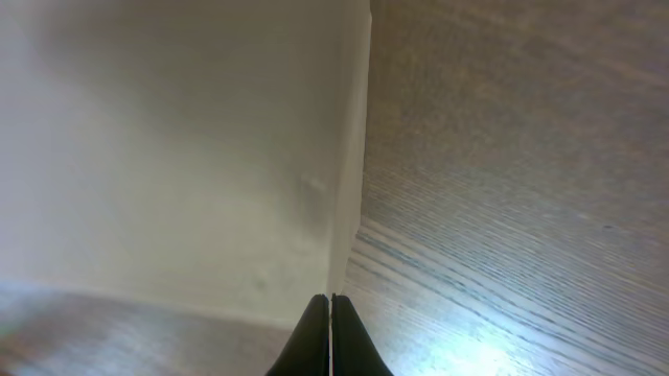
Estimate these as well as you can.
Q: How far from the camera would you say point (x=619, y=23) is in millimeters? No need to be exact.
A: As far as I can tell, point (x=619, y=23) is 189 mm from the camera.
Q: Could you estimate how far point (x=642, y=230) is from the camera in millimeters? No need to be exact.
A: From the lens, point (x=642, y=230) is about 208 mm away.
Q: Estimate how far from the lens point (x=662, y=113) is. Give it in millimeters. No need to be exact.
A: Along the camera's viewing axis, point (x=662, y=113) is 194 mm out.
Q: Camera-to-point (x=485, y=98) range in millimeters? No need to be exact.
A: Looking through the camera, point (x=485, y=98) is about 210 mm away.
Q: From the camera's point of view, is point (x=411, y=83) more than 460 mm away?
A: no
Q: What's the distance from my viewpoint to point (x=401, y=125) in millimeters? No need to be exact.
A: From where the picture was taken, point (x=401, y=125) is about 222 mm away.
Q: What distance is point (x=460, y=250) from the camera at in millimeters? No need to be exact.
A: Point (x=460, y=250) lies at roughly 232 mm from the camera.
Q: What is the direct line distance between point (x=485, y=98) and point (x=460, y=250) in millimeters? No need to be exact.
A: A straight line from point (x=485, y=98) to point (x=460, y=250) would be 101 mm long.
